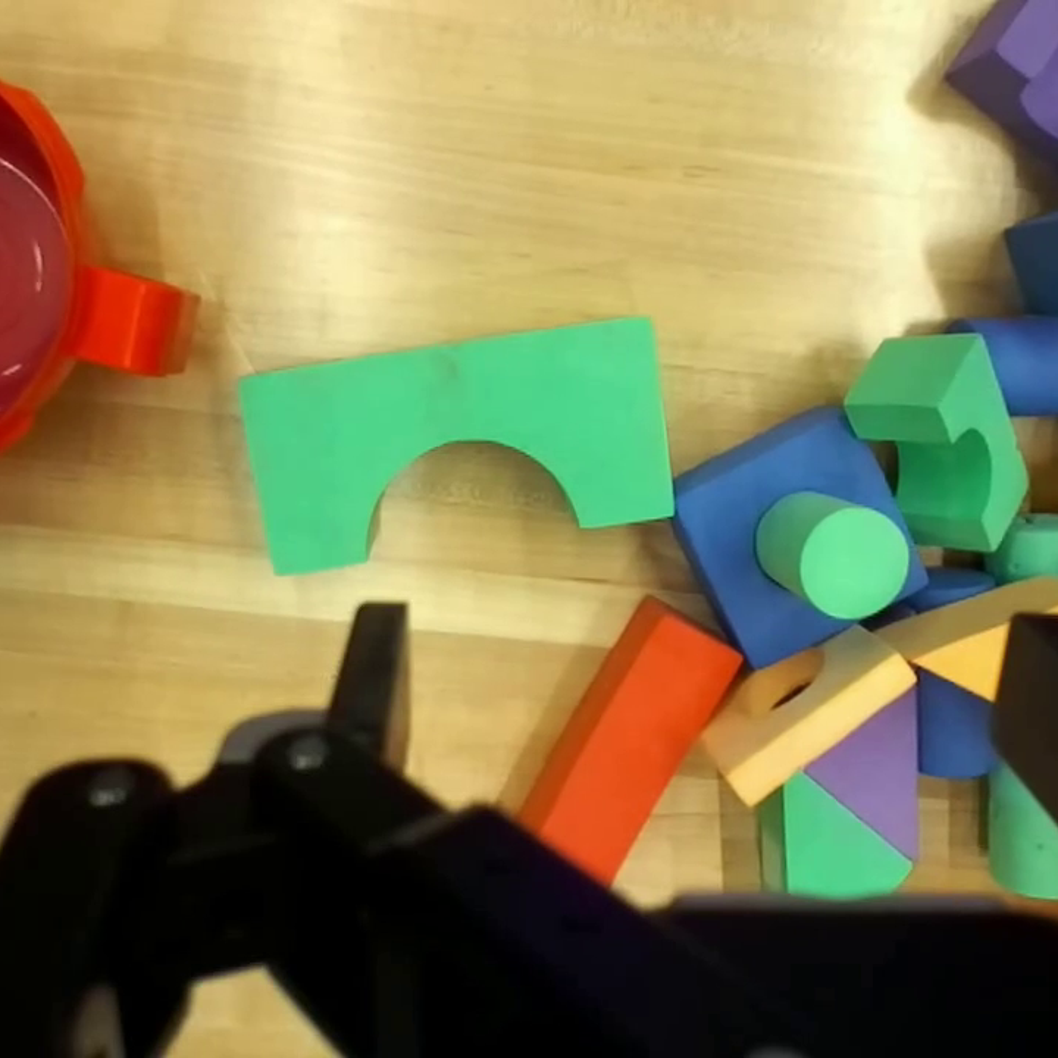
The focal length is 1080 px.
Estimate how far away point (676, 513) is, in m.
0.404
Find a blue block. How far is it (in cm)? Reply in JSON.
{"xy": [723, 535], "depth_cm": 40.5}
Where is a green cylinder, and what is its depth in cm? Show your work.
Pixel: (838, 560)
Opposite edges: (766, 511), (899, 591)
Apparent span = sqrt((899 - 766)**2 + (591 - 511)**2) = 155 px
Real span ~ 5.6 cm
Distance from the camera = focal length * real span / apparent span = 1080 * 5.6 / 155 = 39.0 cm
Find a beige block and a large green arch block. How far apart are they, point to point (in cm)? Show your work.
Beige block: at (817, 720), depth ~ 38.0 cm
Large green arch block: at (465, 396), depth ~ 39.1 cm
Gap in the image plane ~ 17.0 cm
Depth gap = 39.1 - 38.0 = 1.1 cm
Total distance = sqrt(gap in the image plane**2 + depth gap**2) = sqrt(17.0**2 + 1.1**2) = 17.0 cm
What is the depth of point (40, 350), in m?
0.410
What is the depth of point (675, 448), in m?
0.435
